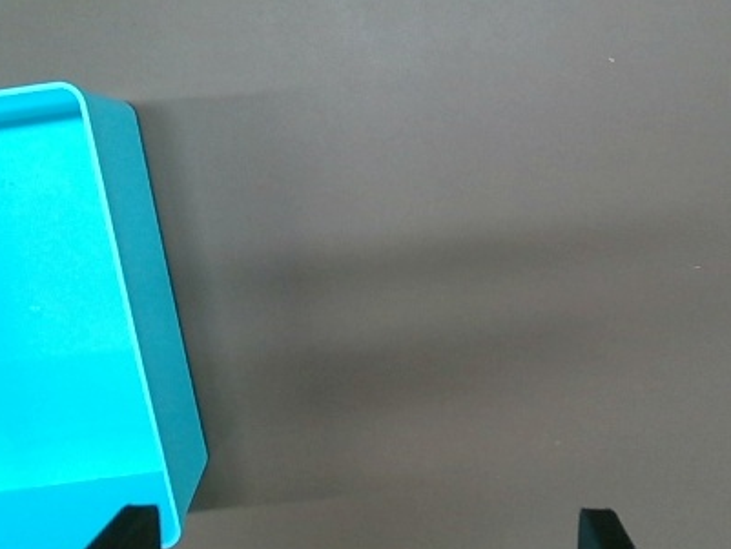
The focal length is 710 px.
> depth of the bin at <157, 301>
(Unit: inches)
It's about 21.0 inches away.
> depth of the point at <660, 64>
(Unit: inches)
It's about 20.0 inches away.
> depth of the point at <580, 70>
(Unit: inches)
It's about 20.2 inches away.
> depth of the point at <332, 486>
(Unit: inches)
It's about 23.7 inches away.
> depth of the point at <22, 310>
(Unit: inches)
It's about 22.9 inches away.
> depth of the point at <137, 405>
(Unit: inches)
It's about 23.4 inches away.
